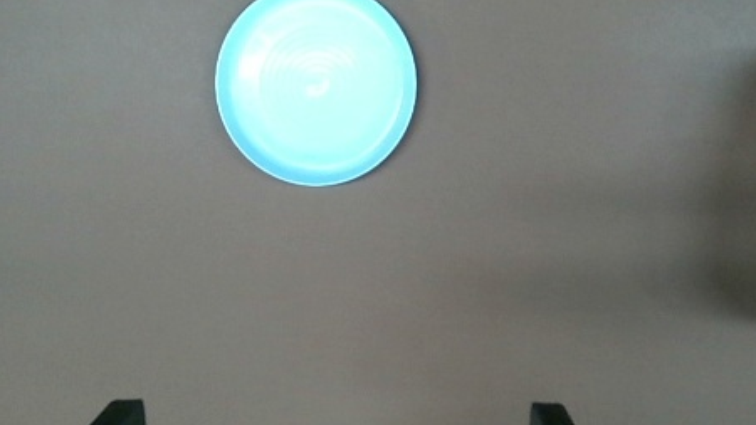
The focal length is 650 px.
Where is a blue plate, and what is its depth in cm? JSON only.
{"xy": [316, 84], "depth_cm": 60.4}
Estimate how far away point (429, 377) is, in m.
0.64
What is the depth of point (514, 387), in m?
0.64
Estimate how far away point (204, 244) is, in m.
0.64
